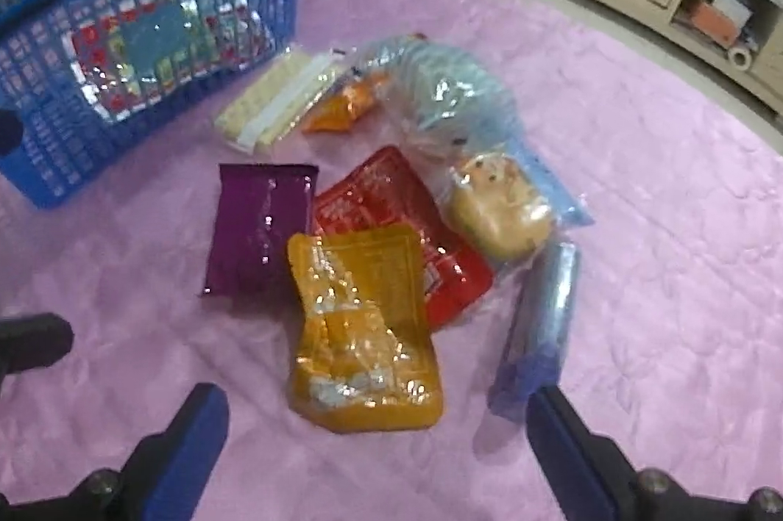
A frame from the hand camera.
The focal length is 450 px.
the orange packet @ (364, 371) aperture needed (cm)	5.2
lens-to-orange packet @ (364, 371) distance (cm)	17.3
